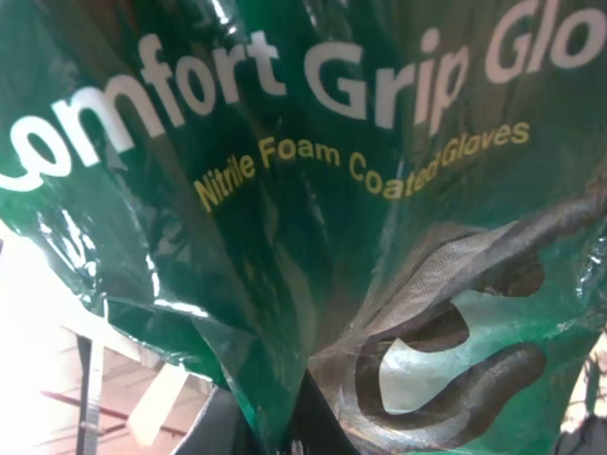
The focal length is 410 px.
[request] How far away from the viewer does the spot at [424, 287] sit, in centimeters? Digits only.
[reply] 9.7
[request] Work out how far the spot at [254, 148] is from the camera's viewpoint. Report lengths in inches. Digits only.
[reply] 2.8
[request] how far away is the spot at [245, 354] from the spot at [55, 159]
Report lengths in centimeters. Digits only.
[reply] 4.7
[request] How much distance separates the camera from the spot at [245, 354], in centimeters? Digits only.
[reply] 7.4
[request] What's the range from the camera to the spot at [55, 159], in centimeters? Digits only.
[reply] 6.4
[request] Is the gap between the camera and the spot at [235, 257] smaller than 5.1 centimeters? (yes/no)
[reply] no
